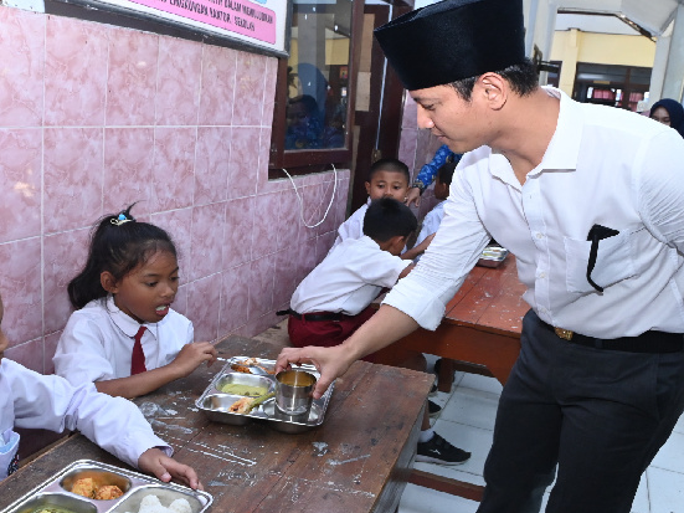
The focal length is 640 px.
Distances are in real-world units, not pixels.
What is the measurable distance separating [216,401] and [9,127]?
1.01 meters

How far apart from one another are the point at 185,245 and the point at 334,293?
748 mm

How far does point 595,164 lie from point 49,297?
5.53 feet

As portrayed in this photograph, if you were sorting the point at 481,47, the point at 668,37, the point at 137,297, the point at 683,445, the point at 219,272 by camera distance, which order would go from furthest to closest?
the point at 668,37 > the point at 683,445 > the point at 219,272 > the point at 137,297 > the point at 481,47

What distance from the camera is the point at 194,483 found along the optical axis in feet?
3.91

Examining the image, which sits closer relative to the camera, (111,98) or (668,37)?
(111,98)

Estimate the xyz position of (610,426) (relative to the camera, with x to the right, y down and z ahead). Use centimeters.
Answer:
(65, 41, 161)

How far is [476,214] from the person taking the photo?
1.84 meters

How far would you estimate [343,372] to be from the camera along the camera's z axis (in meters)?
1.70

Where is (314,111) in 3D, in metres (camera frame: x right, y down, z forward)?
(-0.17, -0.89, 3.92)

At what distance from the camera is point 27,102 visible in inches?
72.8

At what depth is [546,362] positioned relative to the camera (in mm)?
1720

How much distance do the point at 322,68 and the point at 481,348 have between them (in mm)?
2186

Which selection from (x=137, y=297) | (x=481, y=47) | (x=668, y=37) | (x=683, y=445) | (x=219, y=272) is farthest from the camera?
(x=668, y=37)

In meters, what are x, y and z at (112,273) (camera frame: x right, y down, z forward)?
(-0.73, 0.06, 1.99)

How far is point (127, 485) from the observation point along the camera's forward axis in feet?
3.89

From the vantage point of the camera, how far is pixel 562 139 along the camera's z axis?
4.96 feet

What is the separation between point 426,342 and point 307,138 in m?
1.68

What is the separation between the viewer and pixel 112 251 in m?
1.98

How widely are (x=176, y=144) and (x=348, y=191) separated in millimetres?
2109

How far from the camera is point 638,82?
2073 centimetres

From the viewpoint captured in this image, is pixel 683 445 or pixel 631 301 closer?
pixel 631 301

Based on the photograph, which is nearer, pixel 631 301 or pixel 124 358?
pixel 631 301
